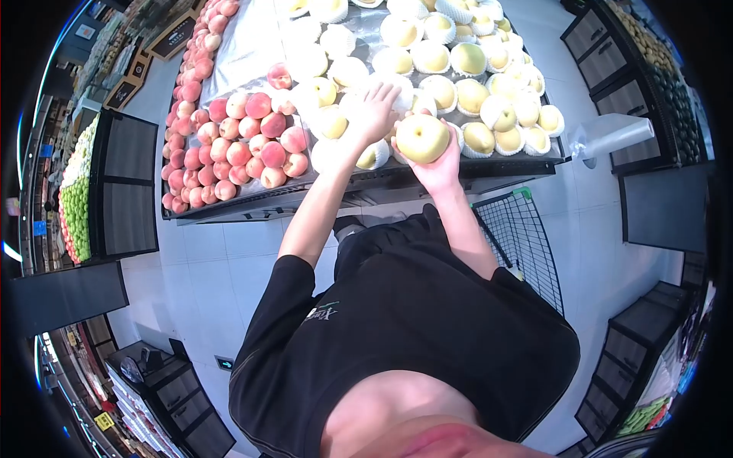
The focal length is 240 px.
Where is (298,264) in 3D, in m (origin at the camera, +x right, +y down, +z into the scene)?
(-0.104, 0.061, 0.365)

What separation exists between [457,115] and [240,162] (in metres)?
0.657

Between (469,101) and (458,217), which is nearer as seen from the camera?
(458,217)

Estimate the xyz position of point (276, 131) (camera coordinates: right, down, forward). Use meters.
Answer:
(-0.242, -0.264, 0.582)

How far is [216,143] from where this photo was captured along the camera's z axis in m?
0.598

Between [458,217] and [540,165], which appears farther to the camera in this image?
[540,165]

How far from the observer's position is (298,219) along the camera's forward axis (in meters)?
0.405

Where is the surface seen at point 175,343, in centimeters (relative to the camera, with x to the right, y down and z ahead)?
(-239.4, 148.7, 197.7)

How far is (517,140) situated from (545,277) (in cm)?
67.7

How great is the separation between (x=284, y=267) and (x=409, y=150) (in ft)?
0.907

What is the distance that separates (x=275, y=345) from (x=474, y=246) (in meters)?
0.371

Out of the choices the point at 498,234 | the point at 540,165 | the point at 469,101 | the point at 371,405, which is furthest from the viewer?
the point at 498,234

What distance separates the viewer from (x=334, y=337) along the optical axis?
23.4 cm

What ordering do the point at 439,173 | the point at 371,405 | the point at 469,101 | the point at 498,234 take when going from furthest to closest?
the point at 498,234, the point at 469,101, the point at 439,173, the point at 371,405

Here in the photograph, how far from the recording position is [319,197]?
0.404 metres

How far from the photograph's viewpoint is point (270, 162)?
0.580 m

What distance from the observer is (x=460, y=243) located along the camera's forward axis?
1.354 feet

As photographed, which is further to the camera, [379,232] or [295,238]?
[379,232]

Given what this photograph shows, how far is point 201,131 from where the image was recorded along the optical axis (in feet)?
1.868

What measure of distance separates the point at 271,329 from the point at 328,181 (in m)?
0.261

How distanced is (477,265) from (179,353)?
3.416 meters

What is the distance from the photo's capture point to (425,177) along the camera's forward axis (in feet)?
1.328

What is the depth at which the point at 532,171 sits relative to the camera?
69.4 centimetres
